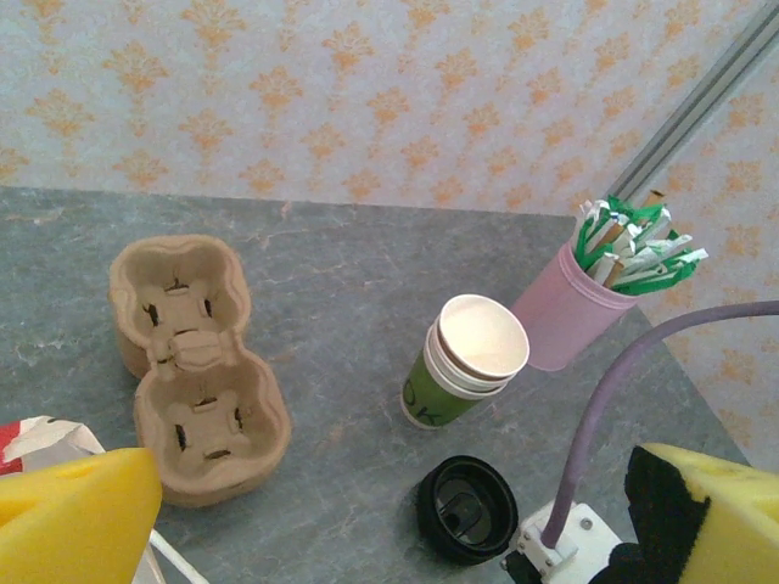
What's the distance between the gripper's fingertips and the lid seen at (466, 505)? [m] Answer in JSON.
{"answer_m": 0.393}

